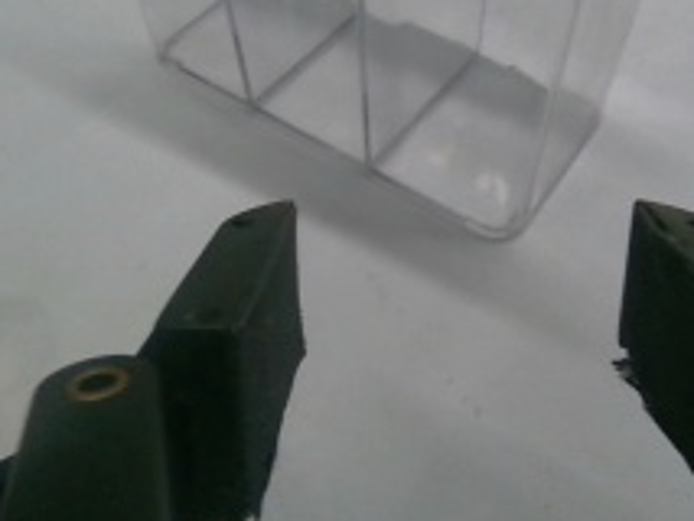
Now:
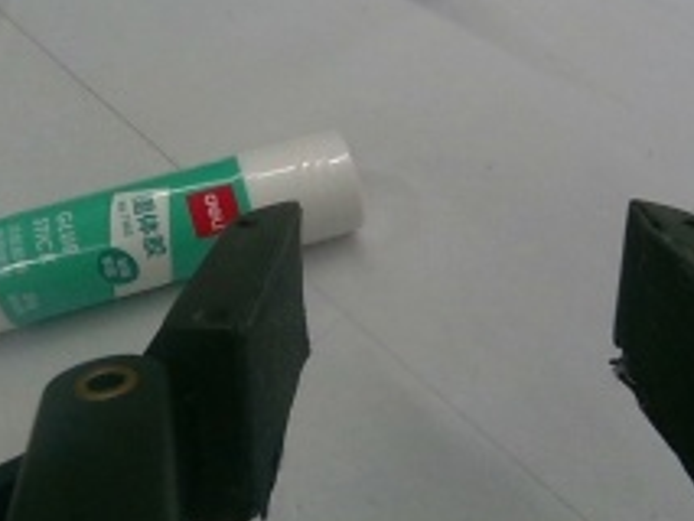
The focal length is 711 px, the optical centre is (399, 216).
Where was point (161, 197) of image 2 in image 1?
out of view
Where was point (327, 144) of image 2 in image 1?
out of view
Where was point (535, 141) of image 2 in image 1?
[199, 224]
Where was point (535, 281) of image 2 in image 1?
hidden
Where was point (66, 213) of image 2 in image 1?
out of view
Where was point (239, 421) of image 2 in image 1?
on the gripper
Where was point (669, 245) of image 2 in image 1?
on the gripper
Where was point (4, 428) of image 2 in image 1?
out of view
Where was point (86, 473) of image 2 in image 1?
on the gripper
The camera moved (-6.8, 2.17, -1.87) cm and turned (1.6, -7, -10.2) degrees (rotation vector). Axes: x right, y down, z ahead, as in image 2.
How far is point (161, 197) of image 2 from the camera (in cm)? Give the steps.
In image 1: out of view, so can't triangulate
Depth by eye ≈ 15.7 cm
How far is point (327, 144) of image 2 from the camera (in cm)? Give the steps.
In image 1: out of view, so can't triangulate
Depth by eye ≈ 16.9 cm
